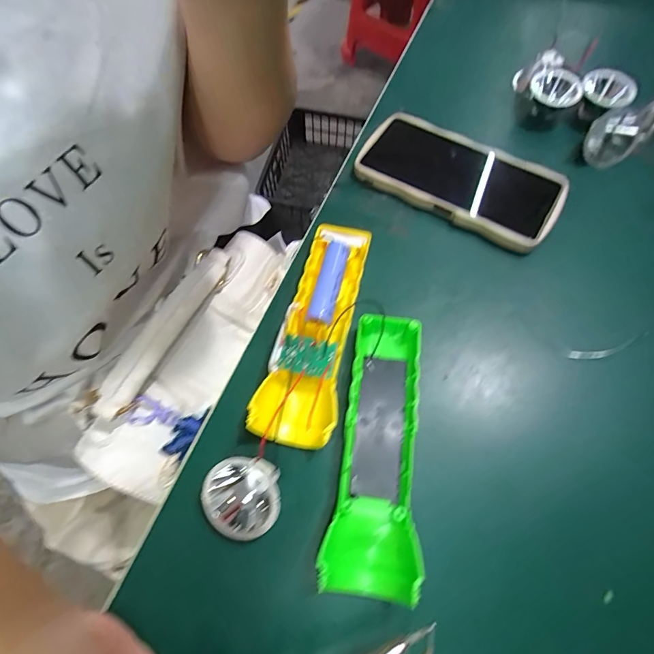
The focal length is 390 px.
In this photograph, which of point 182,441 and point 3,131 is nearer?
point 3,131

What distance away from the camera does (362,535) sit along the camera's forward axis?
0.219m

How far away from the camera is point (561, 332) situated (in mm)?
487

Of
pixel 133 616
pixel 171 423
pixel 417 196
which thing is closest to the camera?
pixel 133 616

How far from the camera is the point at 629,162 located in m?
0.337

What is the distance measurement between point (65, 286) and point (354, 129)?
1.256m

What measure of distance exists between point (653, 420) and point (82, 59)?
0.553 m

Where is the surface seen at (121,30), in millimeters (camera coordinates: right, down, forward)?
(-93, -133, 174)

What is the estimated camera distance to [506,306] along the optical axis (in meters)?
0.573

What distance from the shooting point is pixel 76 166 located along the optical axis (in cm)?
17.5

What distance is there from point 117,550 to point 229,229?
1.026 ft

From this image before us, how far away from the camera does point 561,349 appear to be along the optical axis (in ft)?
1.601

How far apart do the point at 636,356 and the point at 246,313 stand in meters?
0.400

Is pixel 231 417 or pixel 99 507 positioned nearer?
pixel 231 417

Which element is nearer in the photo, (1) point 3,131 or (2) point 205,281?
(1) point 3,131

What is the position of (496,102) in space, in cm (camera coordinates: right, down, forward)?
(24.7, -32.7, 56.0)

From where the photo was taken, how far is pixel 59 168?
0.171 meters

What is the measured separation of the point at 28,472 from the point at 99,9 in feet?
1.152

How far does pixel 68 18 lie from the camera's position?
6.11 inches

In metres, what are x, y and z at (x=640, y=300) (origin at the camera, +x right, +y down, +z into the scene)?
(0.305, -0.026, 0.374)

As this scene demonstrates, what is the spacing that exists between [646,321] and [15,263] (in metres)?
0.491

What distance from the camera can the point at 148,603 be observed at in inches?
8.50

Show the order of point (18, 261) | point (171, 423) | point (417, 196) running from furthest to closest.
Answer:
point (417, 196) → point (171, 423) → point (18, 261)
